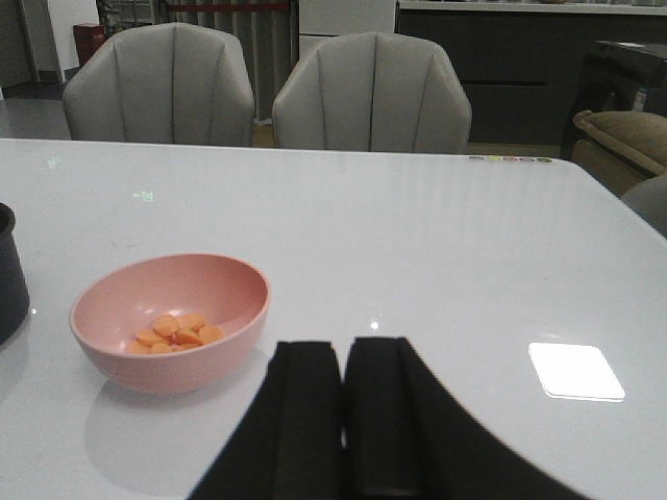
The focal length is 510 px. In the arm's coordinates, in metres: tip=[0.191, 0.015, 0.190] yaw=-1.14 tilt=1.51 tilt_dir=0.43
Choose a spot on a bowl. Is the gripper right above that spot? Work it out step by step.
Bowl: at (221, 286)
Going straight down, the gripper lands at: (343, 378)
Error right in the image ≈ -0.098 m
Error up in the image ≈ 0.275 m
Image right, in the arm's axes = (cos(yaw), sin(yaw)) = (cos(-1.14), sin(-1.14)) = (0.418, -0.909)
Image up, in the arm's axes = (-sin(yaw), cos(yaw)) = (0.909, 0.418)
Move = error right * image right + error up * image up = -0.098 * (0.418, -0.909) + 0.275 * (0.909, 0.418) = (0.209, 0.204) m
Target = tip + move = (0.191, 0.015) + (0.209, 0.204) = (0.400, 0.219) m
Distance to move = sqrt(0.209^2 + 0.204^2) = 0.292 m
Lined up (within 0.02 m)? 0.292 >= 0.02, so no
